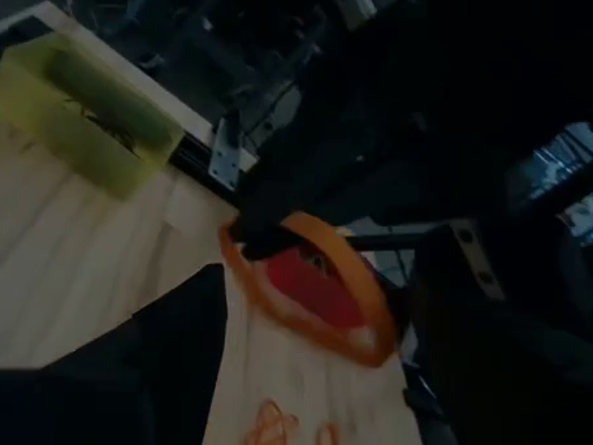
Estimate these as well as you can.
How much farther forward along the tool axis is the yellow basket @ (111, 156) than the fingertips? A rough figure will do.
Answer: 0.35 m.
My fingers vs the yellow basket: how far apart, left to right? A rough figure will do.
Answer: 0.20 m left.
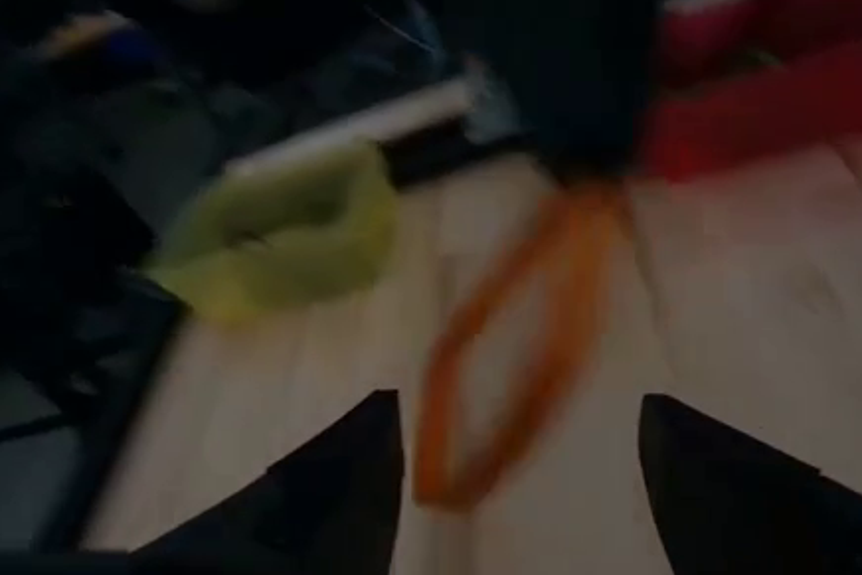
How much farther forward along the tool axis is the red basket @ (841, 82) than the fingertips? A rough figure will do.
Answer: 0.32 m.
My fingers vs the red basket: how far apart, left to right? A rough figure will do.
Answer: 0.21 m right.
